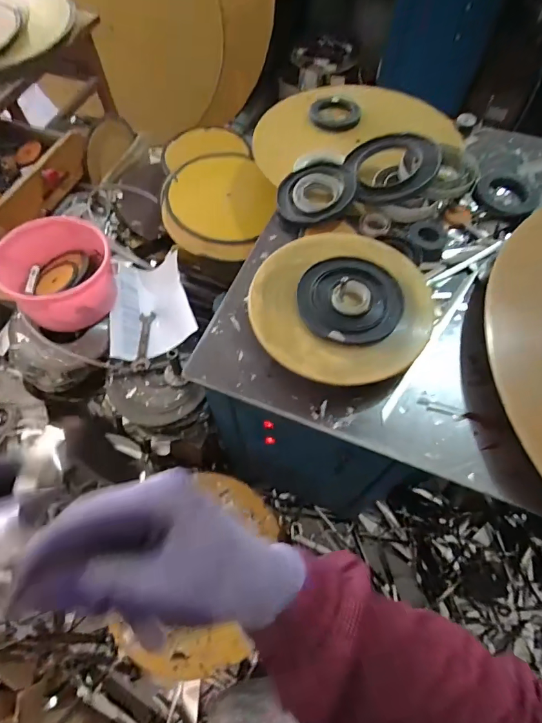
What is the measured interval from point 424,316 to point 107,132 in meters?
1.05

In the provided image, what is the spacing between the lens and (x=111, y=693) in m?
1.02

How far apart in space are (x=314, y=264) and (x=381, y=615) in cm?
51.7

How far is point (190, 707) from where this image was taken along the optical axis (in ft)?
3.39

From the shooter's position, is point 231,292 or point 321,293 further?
point 231,292

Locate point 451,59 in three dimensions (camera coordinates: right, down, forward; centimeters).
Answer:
(73.0, -122.3, 166.3)

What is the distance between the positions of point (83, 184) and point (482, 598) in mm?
1604

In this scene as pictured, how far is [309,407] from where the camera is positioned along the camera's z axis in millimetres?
633

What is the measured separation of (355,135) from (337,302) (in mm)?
547

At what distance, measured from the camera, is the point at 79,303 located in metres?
0.82

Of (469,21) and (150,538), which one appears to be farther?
(469,21)

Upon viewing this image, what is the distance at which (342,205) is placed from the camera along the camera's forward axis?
0.78 m

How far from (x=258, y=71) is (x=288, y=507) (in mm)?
1875

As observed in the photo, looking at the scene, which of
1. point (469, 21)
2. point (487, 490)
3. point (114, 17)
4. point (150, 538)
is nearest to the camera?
point (150, 538)

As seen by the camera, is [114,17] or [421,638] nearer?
[421,638]

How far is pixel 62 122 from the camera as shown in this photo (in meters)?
1.29

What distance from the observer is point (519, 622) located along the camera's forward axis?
113.2 centimetres

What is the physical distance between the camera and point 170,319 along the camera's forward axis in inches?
37.13

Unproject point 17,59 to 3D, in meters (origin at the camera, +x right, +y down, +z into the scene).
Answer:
(-0.666, -0.792, 1.077)

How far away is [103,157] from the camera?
3.835 ft

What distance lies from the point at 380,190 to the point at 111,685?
1.33 meters

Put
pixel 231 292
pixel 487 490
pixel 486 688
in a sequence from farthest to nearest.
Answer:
pixel 231 292 → pixel 487 490 → pixel 486 688

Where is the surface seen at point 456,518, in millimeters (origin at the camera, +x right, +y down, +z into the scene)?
(566, 480, 1254)
